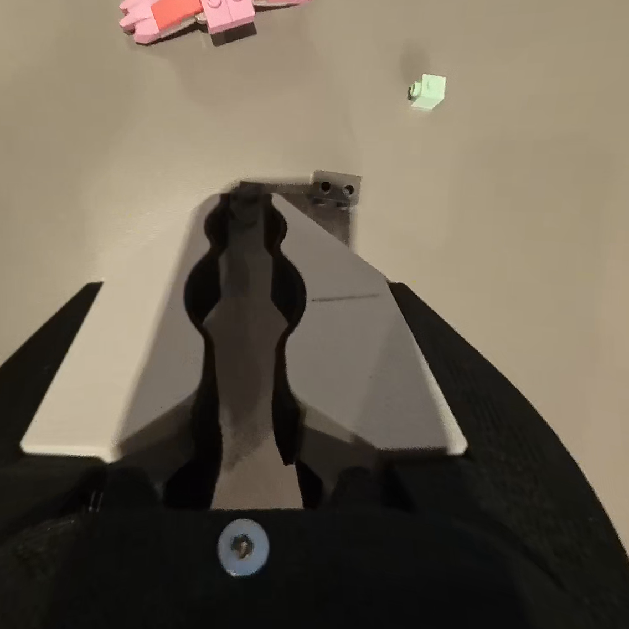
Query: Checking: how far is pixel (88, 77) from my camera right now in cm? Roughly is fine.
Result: Its depth is about 14 cm.
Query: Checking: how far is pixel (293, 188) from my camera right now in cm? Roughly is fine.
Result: Its depth is about 15 cm.
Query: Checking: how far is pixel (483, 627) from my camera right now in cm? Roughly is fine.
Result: Its depth is about 5 cm.
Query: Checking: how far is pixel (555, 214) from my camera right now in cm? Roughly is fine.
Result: Its depth is about 17 cm.
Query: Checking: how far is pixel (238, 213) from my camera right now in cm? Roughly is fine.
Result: Its depth is about 15 cm.
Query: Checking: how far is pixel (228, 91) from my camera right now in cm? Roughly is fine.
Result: Its depth is about 15 cm.
